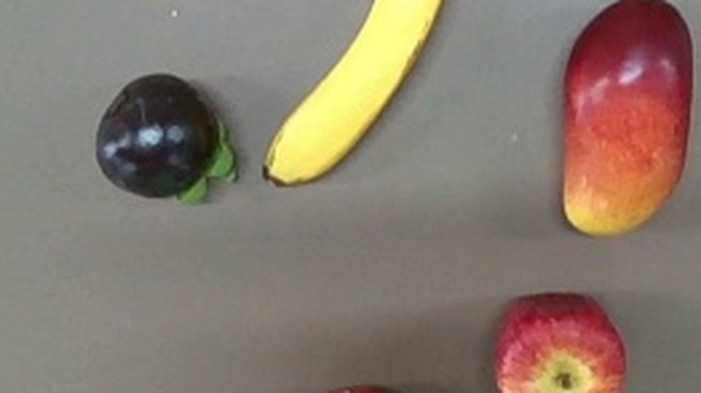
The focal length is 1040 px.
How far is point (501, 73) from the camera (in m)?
0.548
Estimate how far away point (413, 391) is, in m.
0.571
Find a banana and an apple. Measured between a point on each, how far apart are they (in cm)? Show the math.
Banana: at (335, 116), depth ≈ 52.4 cm
Apple: at (560, 346), depth ≈ 50.7 cm
Difference across the image ≈ 15.8 cm
Depth difference = 52.4 - 50.7 = 1.7 cm
Distance = √(difference across the image² + depth difference²) = √(15.8² + 1.7²) = 15.9 cm
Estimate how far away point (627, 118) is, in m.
0.494
